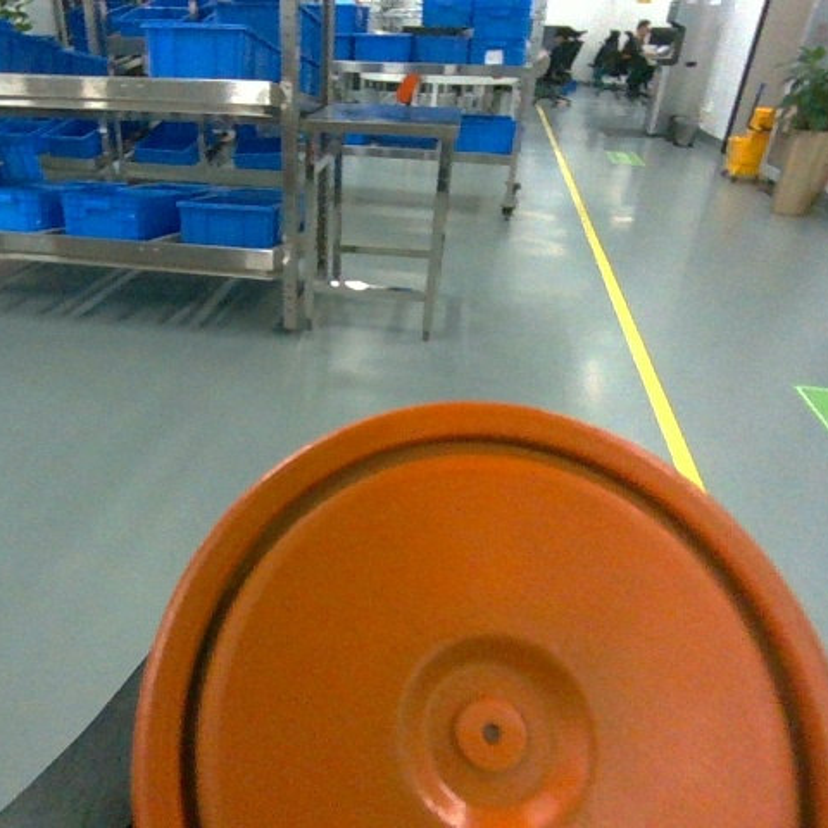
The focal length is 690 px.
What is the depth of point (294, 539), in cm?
8.6
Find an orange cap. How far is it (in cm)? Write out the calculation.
Position in the image: (492, 639)
Edges: (166, 614), (804, 614)
Apparent size = 804 - 166 = 638 px
Real size ≈ 7.3 cm
Distance from the camera = focal length × real size / apparent size = 690 × 7.3 / 638 = 7.9 cm
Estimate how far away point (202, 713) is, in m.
0.083
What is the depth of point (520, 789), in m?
0.079
